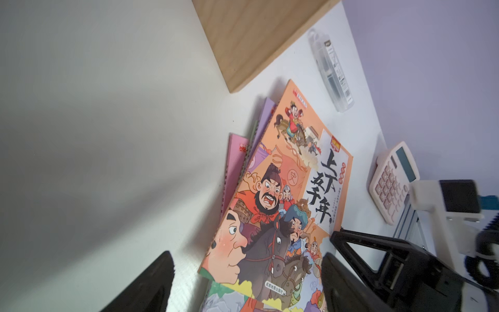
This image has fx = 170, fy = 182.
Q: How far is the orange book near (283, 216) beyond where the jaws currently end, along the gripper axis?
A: 91 mm ahead.
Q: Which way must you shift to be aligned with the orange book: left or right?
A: Right, I think.
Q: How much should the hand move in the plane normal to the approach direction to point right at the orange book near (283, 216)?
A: It's 42 mm right and 58 mm down in the gripper's frame.
